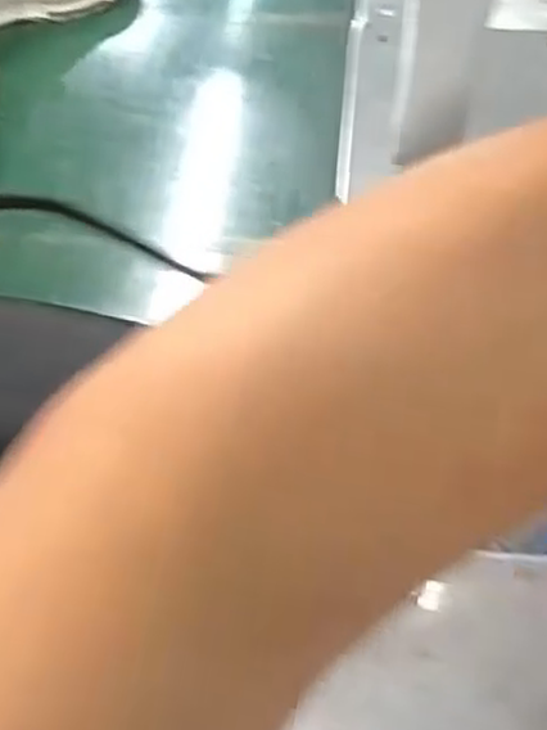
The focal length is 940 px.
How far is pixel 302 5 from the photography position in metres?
1.251

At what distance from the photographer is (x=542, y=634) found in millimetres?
709

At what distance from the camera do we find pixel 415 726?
0.694 meters

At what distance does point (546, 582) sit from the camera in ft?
2.354

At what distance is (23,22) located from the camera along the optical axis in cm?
108.3

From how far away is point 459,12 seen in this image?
101.2 centimetres

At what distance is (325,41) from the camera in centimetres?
115.1

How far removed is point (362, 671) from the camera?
70.0cm

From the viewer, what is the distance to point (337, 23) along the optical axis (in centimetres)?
115.3

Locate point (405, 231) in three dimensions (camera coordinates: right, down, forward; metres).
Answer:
(0.023, -0.024, 0.163)
